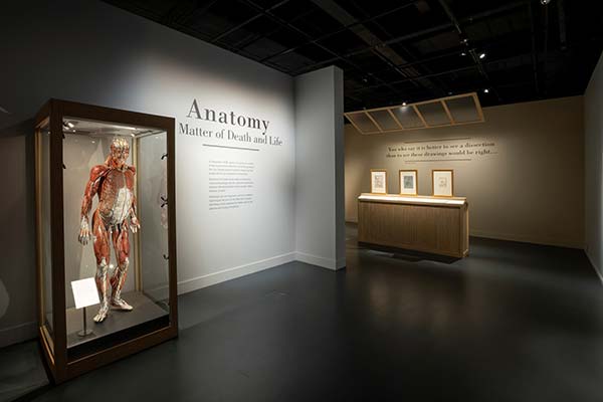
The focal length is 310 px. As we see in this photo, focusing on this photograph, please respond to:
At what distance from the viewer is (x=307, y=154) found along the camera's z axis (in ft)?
18.3

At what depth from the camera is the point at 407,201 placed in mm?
6703

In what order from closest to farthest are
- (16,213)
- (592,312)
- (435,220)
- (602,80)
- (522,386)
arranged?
1. (522,386)
2. (16,213)
3. (592,312)
4. (602,80)
5. (435,220)

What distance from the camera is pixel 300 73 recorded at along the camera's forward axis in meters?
5.93

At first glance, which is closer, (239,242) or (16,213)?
(16,213)

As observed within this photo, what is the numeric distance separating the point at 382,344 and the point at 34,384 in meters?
2.77

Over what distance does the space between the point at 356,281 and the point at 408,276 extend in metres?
0.90

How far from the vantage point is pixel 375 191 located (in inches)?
301

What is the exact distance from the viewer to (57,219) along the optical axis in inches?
91.6

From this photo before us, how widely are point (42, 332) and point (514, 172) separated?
30.1ft

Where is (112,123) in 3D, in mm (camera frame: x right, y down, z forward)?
(-1568, -645, 2604)

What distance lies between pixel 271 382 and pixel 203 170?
2882 millimetres

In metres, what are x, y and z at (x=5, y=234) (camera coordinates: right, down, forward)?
(-2.71, 0.31, 2.88)

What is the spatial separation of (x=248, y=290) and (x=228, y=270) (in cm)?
60

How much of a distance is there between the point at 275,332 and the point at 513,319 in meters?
2.56

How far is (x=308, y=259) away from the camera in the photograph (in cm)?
565

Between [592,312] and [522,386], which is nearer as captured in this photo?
[522,386]

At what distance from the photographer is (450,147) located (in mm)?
8539

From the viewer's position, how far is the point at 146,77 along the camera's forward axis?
12.3 ft

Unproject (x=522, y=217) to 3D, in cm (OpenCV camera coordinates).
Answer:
(538, 40, 766)

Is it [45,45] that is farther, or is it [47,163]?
[45,45]

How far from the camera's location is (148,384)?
90.7 inches

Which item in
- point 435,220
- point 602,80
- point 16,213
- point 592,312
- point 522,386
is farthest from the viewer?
point 435,220
